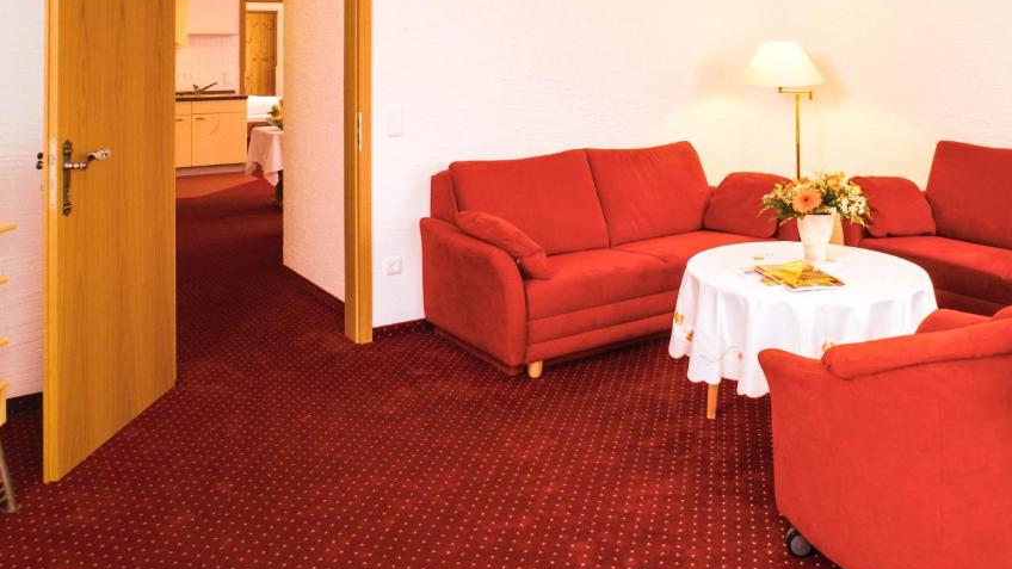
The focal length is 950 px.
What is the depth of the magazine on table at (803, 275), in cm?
364.7
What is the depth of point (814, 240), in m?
3.863
